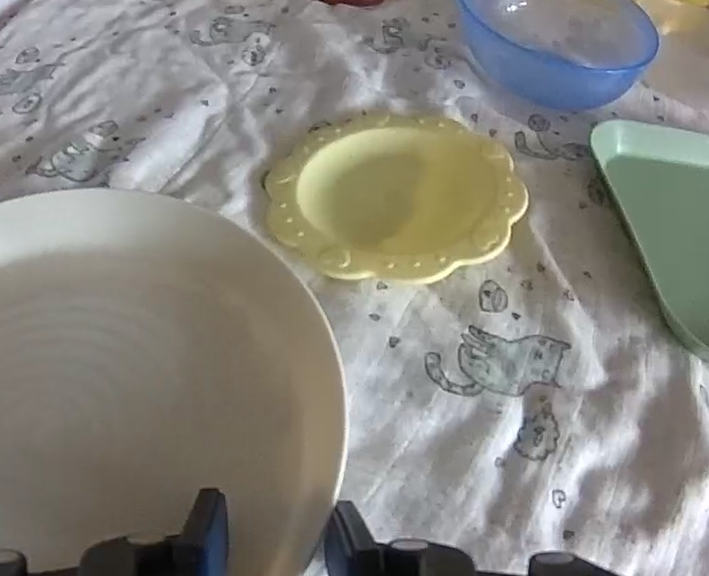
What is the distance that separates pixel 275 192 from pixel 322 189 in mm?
18

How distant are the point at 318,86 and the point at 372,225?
100 millimetres

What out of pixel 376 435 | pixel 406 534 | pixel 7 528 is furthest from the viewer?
pixel 376 435

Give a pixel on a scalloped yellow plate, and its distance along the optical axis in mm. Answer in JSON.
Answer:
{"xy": [397, 195], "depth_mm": 259}

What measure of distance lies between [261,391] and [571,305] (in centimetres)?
12.3

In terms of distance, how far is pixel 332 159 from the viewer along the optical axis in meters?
0.272

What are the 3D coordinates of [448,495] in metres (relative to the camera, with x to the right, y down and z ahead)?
(0.028, 0.058, 0.183)

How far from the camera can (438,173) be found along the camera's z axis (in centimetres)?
26.6

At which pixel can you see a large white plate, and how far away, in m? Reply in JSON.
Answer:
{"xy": [70, 343], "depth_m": 0.185}

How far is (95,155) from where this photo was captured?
0.272 metres

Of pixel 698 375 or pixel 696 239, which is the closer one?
pixel 698 375

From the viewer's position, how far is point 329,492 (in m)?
0.143

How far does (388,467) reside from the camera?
0.188 meters

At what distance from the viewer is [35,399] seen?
17.4cm

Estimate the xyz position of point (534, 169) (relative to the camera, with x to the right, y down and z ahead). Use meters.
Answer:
(0.080, -0.053, 0.284)

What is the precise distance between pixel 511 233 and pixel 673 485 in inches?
4.09

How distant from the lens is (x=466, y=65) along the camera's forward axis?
1.101ft

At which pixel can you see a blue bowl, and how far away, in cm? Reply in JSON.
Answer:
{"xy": [554, 30], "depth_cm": 35.7}

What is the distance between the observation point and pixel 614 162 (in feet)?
0.983
